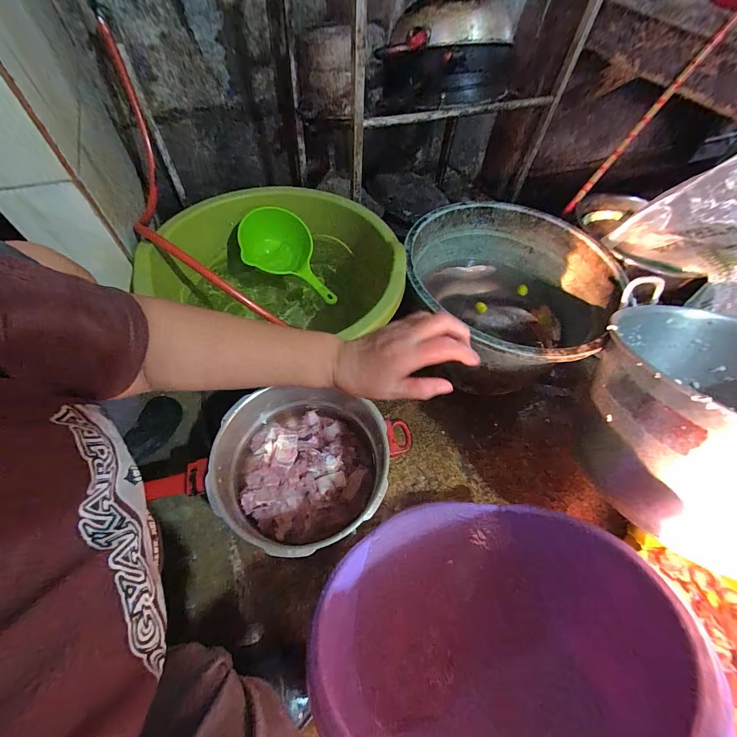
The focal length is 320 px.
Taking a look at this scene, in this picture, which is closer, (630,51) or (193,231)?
(193,231)

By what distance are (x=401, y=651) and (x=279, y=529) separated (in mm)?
270

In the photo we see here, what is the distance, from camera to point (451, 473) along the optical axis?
0.718 metres

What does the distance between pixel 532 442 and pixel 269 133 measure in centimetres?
119.4

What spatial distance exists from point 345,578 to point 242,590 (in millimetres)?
201

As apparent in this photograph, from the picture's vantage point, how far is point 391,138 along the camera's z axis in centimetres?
117.4

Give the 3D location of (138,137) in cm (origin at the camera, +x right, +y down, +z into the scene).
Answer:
(-61.3, -61.7, 86.2)

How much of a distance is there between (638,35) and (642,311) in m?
0.791

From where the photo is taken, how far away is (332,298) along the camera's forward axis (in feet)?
2.458

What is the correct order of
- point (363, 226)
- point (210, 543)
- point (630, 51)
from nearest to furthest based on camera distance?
point (210, 543), point (363, 226), point (630, 51)

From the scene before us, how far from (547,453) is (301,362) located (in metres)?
0.681

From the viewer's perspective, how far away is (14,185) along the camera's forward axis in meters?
0.455

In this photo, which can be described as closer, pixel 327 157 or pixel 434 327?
pixel 434 327

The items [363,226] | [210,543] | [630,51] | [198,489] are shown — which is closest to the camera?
[198,489]

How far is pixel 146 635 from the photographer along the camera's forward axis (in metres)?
0.198

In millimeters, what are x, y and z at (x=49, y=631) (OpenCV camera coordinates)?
(-159, 132, 160)

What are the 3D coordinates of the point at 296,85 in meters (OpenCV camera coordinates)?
(-0.200, -0.783, 0.895)

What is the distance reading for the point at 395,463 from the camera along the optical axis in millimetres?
716

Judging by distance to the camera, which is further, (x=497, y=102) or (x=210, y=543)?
(x=497, y=102)

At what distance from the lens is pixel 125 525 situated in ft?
0.747

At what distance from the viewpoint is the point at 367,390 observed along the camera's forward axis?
32.5 cm

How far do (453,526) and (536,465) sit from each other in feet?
0.933

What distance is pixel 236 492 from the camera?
0.603 metres
